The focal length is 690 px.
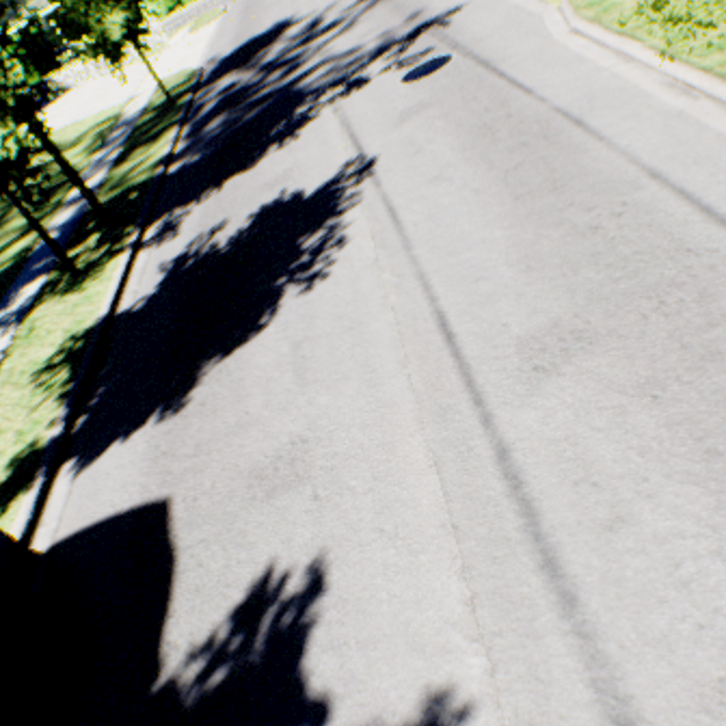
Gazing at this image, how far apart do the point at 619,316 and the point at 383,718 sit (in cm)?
375

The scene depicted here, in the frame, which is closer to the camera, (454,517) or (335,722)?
(335,722)

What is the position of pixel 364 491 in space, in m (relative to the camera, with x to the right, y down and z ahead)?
(0.02, 1.07, 5.63)

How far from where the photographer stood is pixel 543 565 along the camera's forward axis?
4.26 meters

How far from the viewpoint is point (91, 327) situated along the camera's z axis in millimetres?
11374

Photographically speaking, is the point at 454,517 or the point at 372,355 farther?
the point at 372,355

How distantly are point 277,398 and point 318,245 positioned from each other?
3320 mm

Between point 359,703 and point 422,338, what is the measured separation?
373cm

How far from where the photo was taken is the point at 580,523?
172 inches

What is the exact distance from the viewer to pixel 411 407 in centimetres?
619

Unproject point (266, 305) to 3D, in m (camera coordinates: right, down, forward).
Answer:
(-1.20, -0.70, 9.27)

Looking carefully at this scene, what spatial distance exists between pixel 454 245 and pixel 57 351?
6600 mm

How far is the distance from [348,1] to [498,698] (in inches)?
1004

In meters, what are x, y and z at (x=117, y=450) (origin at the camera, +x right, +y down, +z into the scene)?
(-2.74, 1.03, 8.17)

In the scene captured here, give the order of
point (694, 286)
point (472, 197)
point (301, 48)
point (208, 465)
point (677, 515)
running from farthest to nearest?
point (301, 48), point (472, 197), point (208, 465), point (694, 286), point (677, 515)

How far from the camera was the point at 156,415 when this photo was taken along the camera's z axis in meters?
8.37

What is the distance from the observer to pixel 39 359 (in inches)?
446

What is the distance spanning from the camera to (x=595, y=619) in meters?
3.80

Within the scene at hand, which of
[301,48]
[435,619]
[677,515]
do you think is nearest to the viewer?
[677,515]

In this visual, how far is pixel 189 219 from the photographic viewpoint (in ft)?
45.6

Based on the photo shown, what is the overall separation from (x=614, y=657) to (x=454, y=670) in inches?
38.1

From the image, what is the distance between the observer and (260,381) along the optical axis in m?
7.83

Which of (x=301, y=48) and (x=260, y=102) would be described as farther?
(x=301, y=48)
